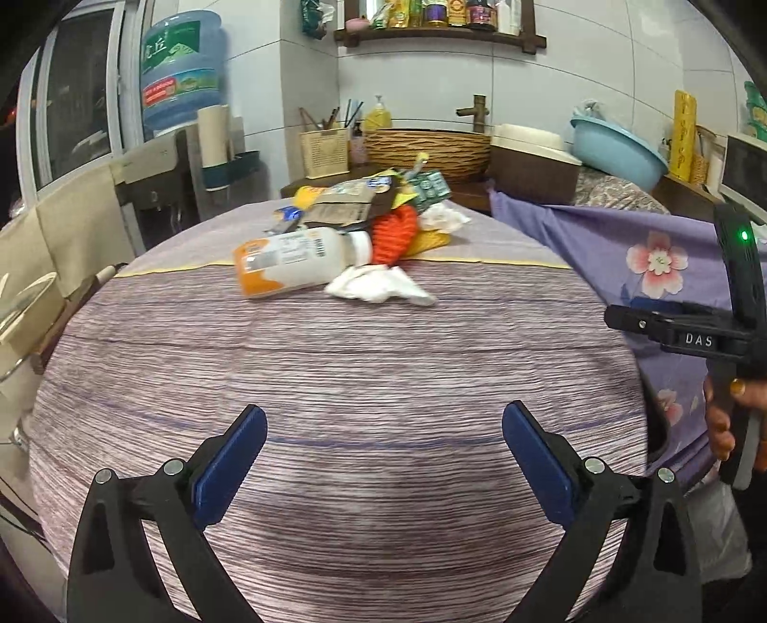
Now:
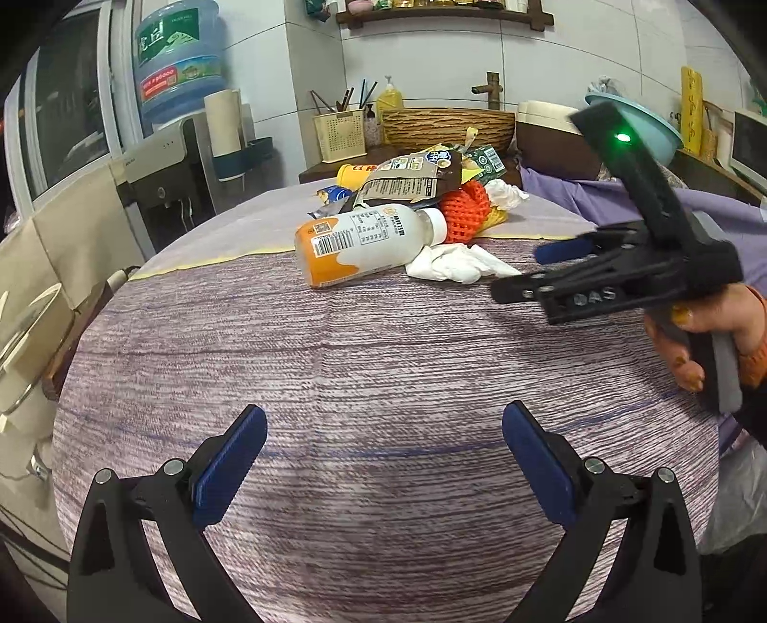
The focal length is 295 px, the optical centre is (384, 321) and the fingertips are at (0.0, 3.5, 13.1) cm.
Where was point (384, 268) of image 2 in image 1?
[309, 285]
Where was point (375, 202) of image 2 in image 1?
[313, 224]
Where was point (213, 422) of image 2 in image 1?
[152, 398]
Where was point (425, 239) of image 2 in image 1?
[349, 260]
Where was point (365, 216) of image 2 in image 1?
[291, 239]
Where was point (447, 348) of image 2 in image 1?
[337, 358]
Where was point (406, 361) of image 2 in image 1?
[298, 366]
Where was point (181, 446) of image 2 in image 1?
[127, 413]
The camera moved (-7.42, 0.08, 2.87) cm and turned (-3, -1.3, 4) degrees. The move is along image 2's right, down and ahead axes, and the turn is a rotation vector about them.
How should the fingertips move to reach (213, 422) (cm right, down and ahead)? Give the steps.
Match in image 1: (152, 398)
Lens distortion: too large to triangulate
Depth by eye ≈ 16.5 cm
Right of the camera ≈ -11.5 cm
Down from the camera ≈ 6.8 cm
Offset = (right, down, depth) - fingertips = (-11.5, 6.8, 16.5) - (0.0, 3.5, 13.1) = (-11.5, 3.3, 3.4) cm
Would the fingertips close on that exact spot? no
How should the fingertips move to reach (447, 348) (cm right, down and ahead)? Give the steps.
Match in image 1: (337, 358)
Lens distortion: small
Without the rotation = (337, 358) rotated by (3, 1.3, -4) degrees = (346, 345)
Disparity in x = 346 - 447 = -101 px
Pixels from centre = 346 - 384 = -38 px
Depth = (focal length × move right - pixels from centre × move ahead) / disparity = (295 × (-7.42) - (-38) × 2.87) / (-101) = (-2188.9 - (-109.06)) / (-101) = -2079.84 / (-101) = 20.6 cm
Right of the camera = (x - centre x) × depth / focal length = (447 - 384) × 20.6 / 295 = 4.4 cm
Down from the camera = (y - centre y) × depth / focal length = (348 - 321) × 20.6 / 295 = 1.9 cm
Offset = (right, down, depth) - fingertips = (4.4, 1.9, 20.6) - (0.0, 3.5, 13.1) = (4.4, -1.6, 7.5) cm
Would the fingertips close on that exact spot? no
